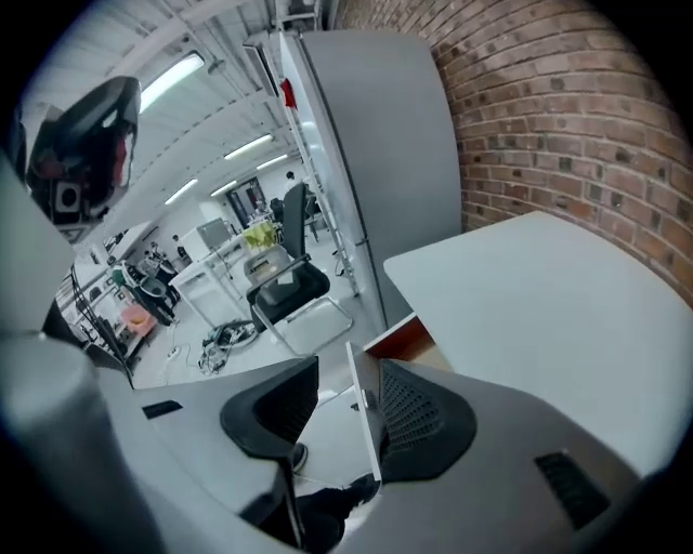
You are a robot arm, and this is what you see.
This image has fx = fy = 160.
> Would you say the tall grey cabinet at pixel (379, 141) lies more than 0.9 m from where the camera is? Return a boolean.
false
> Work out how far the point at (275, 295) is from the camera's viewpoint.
0.883 m
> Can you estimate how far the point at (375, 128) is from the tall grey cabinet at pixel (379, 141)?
0.047 m
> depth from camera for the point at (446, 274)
0.255 m
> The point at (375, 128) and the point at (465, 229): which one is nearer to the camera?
the point at (375, 128)
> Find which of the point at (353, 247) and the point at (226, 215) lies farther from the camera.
the point at (226, 215)
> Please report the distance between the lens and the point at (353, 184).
0.515 m
